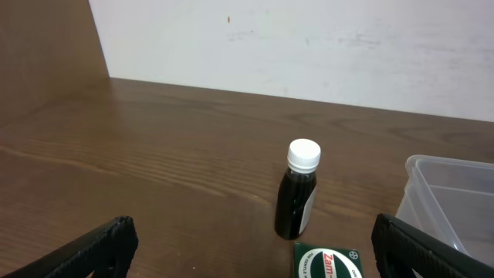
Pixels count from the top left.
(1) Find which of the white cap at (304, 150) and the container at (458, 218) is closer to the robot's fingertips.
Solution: The white cap
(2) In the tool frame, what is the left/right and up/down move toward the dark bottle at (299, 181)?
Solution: Right 4.8 centimetres and down 6.8 centimetres
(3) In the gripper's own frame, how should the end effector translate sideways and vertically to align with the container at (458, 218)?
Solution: Right 23.1 centimetres and down 12.6 centimetres
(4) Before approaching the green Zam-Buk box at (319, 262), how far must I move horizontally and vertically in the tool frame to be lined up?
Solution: Right 6.5 centimetres and down 12.7 centimetres
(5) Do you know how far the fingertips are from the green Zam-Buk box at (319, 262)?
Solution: 16.5 centimetres
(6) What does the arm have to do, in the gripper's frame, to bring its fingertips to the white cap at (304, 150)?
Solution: Right 5.1 centimetres, down 3.8 centimetres and forward 13.1 centimetres
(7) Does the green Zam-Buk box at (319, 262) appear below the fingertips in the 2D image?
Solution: Yes
